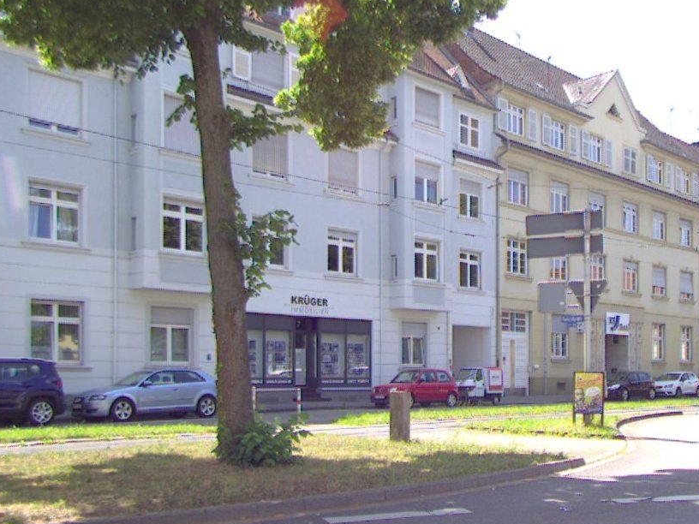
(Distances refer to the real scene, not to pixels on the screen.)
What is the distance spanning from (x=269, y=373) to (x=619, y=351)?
25.5 m

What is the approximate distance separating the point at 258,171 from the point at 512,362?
17030 millimetres

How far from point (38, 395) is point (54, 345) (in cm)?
531

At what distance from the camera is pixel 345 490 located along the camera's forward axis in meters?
8.48

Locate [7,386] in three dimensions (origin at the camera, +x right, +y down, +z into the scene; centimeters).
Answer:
(-815, 292, 2104)

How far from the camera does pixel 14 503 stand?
709cm

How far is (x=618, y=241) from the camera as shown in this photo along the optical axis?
48.8 meters

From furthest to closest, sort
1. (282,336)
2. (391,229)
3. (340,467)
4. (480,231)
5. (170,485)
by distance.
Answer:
(480,231) > (391,229) > (282,336) > (340,467) > (170,485)

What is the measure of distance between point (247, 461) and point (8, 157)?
63.0 feet

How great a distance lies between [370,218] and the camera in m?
35.6

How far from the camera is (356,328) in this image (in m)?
35.2

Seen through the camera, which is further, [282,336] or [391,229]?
[391,229]

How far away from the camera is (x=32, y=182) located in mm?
27032

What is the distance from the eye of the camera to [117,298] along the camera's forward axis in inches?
1097

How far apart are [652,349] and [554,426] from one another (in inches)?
1493

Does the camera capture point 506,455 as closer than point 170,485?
No

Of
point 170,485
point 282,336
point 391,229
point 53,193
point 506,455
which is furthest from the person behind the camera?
point 391,229

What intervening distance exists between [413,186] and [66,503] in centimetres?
3376

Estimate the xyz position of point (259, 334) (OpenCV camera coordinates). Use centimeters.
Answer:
(-324, 261, 3159)

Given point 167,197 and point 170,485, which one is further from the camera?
point 167,197

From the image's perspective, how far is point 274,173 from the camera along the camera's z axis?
3243 cm

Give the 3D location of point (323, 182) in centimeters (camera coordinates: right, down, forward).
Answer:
(-92, -293, 3401)

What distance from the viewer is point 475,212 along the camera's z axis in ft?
131
